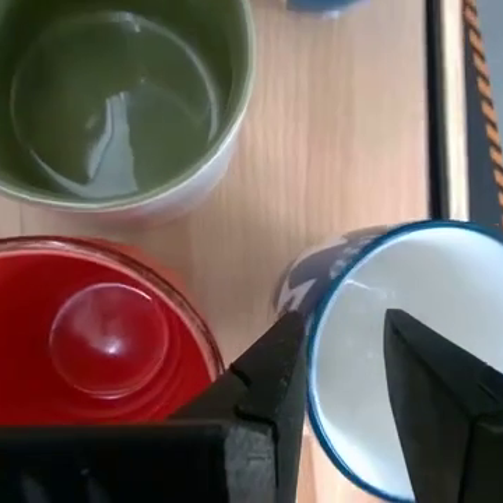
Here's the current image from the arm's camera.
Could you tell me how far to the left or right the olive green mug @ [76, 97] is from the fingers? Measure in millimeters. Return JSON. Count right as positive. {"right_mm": -117}
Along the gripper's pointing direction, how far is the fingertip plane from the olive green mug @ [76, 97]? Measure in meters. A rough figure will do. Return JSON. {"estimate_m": 0.13}
